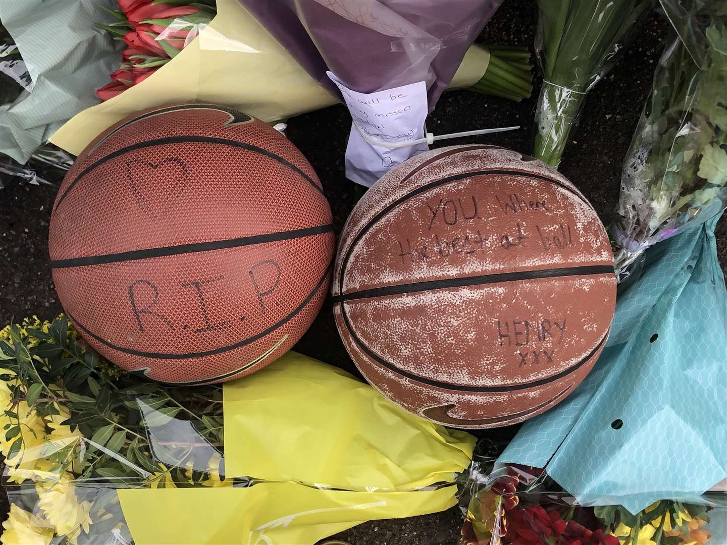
depth of the yellow paper wrapping at [332, 432]
No need to be exact. Say it as you would aloud. Five hundred eighty-six millimetres.
In this picture, how far from the camera is the handwritten note card? No need to be exact. Say it as you would aloud. Six hundred two millimetres.
Straight-line distance, the yellow paper wrapping at [332, 432] to the orange basketball at [474, 287]? No need to be exact. Say it as you would aloud. Two hundred three millimetres.
